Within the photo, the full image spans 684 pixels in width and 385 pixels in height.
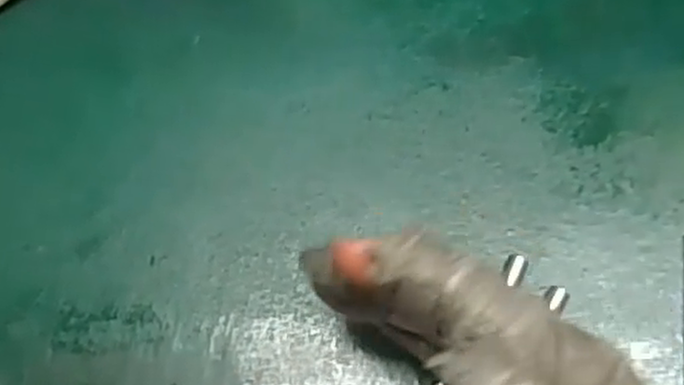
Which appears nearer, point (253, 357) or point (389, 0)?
point (253, 357)

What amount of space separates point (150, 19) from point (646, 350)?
0.835ft

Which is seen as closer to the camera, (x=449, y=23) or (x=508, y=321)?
(x=508, y=321)

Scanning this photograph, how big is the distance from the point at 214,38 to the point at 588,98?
168 mm

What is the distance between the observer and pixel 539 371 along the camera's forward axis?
18.4cm

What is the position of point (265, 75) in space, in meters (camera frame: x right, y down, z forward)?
(-0.034, -0.052, 0.327)

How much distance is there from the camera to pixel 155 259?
0.302m

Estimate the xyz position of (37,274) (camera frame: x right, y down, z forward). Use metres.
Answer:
(-0.120, 0.032, 0.304)

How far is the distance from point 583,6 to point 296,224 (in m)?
0.160

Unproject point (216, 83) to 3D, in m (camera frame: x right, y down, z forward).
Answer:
(-0.055, -0.049, 0.329)

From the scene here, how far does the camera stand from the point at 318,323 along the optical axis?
28.6 centimetres

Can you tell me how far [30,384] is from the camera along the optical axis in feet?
0.955

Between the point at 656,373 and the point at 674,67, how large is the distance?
0.127 m

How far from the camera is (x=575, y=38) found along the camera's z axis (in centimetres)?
31.4

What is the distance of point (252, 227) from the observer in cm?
30.1

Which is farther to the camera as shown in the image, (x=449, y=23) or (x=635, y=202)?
(x=449, y=23)

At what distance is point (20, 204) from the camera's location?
0.317m

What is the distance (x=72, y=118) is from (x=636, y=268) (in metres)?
0.242

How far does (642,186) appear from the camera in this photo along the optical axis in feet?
0.952

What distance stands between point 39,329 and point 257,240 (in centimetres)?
8.9

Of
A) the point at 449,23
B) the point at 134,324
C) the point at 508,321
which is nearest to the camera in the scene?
the point at 508,321

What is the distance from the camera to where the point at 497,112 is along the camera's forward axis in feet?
1.007

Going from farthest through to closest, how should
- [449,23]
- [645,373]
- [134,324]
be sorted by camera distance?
1. [449,23]
2. [134,324]
3. [645,373]
